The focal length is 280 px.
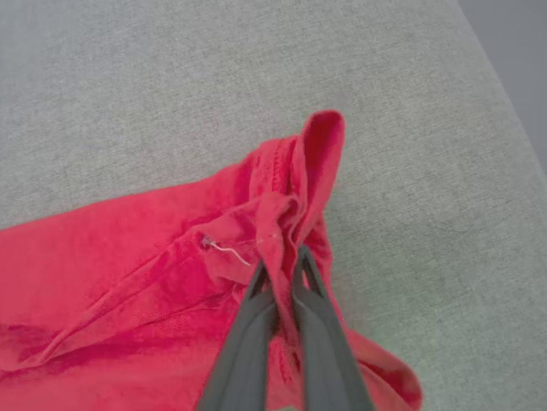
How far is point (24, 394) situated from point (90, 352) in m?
0.043

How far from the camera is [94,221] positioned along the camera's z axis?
16.1cm

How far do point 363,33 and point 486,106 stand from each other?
0.283 ft

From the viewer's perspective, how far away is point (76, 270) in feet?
0.512

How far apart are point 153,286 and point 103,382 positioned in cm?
5.7

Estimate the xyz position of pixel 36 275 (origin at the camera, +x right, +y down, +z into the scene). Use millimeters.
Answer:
(-132, 39, 156)

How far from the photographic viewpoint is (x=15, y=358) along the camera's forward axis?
14.9cm

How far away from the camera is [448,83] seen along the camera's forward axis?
165mm

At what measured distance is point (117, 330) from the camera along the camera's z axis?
14.8 cm

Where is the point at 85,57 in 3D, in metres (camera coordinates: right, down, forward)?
(-0.126, -0.099, 0.188)

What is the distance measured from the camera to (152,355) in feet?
0.477

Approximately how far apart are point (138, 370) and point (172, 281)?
4.9 centimetres

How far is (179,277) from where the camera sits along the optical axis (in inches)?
5.71

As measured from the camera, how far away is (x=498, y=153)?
15.6 centimetres

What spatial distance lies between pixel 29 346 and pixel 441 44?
29.8cm

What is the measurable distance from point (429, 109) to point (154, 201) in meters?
0.167

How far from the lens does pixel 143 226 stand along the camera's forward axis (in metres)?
0.157

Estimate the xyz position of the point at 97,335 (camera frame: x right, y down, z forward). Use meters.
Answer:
(-0.092, 0.069, 0.148)
